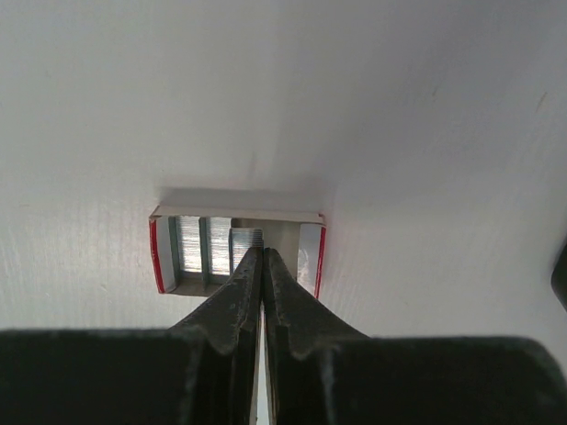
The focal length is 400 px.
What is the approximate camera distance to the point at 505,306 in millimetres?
169

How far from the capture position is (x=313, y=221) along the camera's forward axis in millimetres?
153

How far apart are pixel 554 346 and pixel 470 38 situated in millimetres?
139

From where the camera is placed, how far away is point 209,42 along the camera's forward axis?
0.131 meters

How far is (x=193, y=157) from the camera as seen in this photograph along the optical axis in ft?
0.488

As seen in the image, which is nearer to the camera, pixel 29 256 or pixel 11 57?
pixel 11 57

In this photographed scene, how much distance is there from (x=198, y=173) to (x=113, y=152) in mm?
34

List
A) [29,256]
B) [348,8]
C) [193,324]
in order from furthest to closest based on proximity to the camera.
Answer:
[29,256], [348,8], [193,324]

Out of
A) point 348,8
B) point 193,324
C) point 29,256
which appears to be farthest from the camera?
point 29,256

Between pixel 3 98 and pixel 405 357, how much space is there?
169mm

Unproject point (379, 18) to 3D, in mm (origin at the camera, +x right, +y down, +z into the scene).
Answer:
(30, -61, 125)

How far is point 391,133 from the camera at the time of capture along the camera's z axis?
141mm

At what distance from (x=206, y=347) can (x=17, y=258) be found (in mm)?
182

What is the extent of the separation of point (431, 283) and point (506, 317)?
0.038 meters

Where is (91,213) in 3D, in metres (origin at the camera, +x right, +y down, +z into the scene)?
(-0.081, 0.000, 0.162)

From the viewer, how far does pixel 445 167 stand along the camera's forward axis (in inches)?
5.71

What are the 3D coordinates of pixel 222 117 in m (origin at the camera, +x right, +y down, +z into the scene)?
(-0.022, -0.034, 0.141)

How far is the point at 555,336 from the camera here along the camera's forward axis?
17.5cm

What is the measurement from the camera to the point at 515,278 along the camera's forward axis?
0.163 m

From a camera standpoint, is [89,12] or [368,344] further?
[89,12]

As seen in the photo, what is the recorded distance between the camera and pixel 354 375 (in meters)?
0.032

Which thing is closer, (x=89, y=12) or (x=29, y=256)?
(x=89, y=12)

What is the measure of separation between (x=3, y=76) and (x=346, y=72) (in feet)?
0.408
